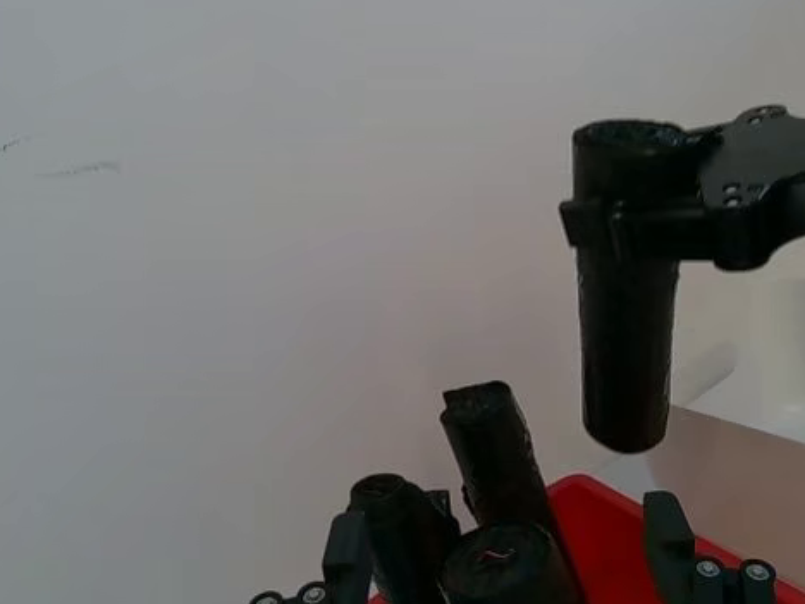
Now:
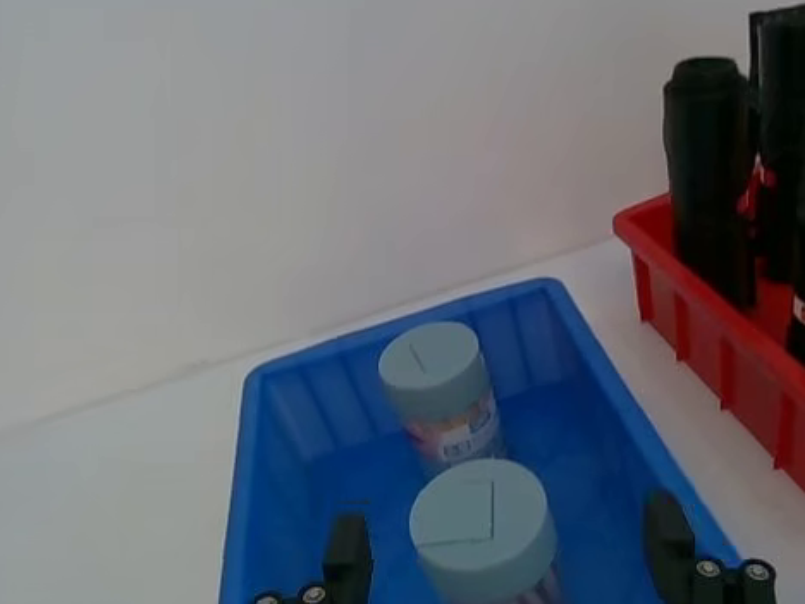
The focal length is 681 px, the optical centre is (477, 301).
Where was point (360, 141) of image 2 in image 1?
[71, 586]
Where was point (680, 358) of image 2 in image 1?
out of view
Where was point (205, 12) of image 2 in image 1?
out of view
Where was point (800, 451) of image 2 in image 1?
out of view
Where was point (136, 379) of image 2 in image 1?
out of view
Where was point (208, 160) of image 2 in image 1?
out of view
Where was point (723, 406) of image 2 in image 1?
out of view
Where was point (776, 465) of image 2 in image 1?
out of view
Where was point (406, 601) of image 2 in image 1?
out of view
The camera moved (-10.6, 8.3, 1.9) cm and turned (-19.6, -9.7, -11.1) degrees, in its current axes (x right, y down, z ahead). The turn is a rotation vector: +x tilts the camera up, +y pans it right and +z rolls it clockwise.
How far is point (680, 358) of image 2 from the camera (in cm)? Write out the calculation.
In image 1: out of view, so can't triangulate
Depth ≈ 39.2 cm
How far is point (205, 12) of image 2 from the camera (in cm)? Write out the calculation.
In image 1: out of view, so can't triangulate
Depth ≈ 38.6 cm
